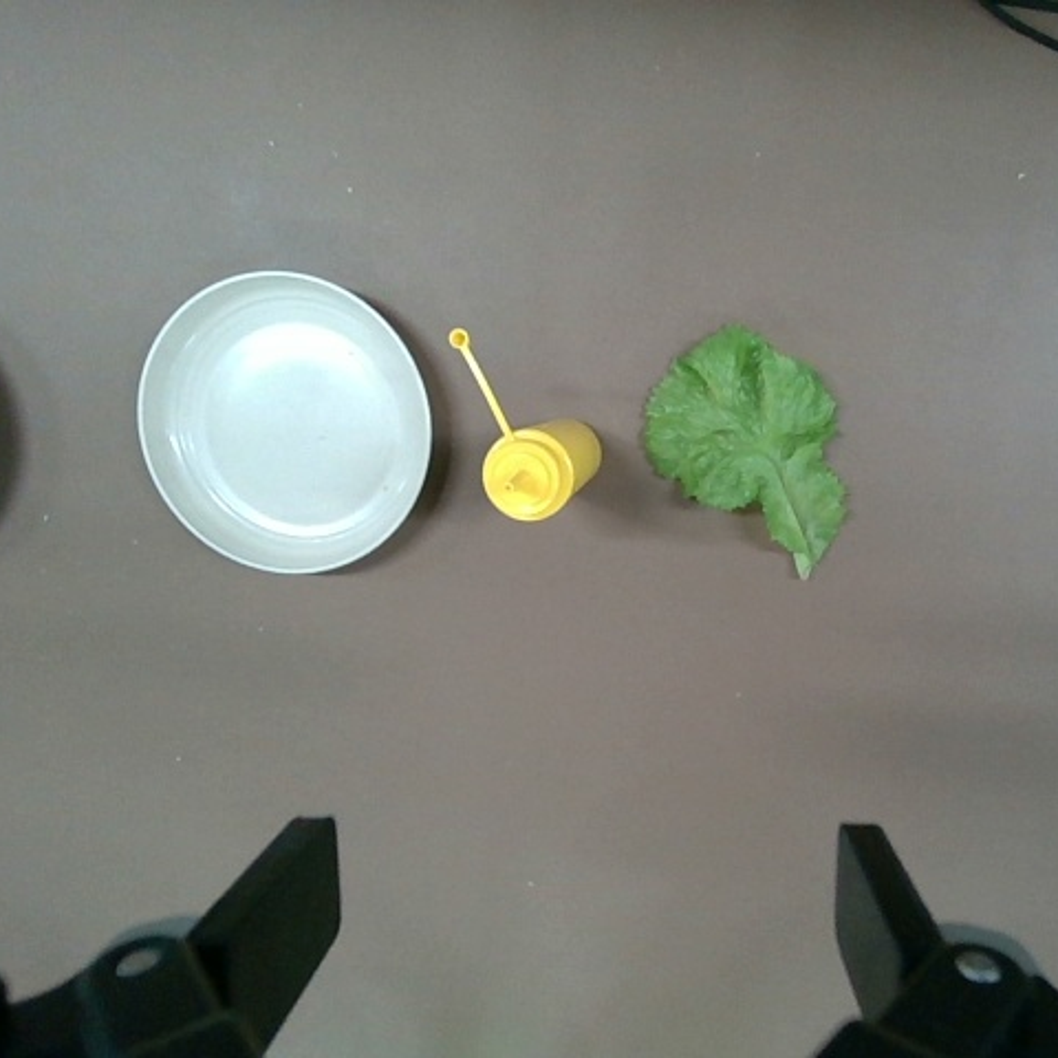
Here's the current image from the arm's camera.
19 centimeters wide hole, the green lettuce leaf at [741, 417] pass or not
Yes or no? yes
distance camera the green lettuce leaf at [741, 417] 55.7 centimeters
